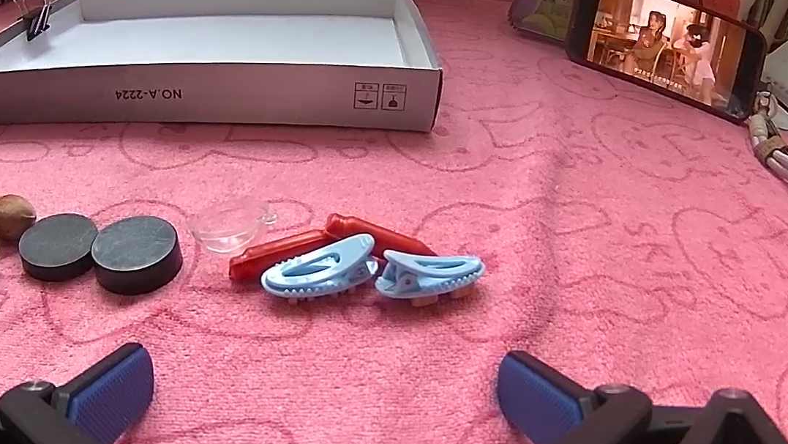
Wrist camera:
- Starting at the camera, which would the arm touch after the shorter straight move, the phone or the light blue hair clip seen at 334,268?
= the light blue hair clip
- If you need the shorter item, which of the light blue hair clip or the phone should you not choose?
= the phone
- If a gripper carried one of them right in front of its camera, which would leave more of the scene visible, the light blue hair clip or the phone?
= the light blue hair clip
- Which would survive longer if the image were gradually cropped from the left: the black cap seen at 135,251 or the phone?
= the phone
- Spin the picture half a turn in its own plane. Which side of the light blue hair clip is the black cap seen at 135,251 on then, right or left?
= right
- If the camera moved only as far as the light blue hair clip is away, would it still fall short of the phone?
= yes
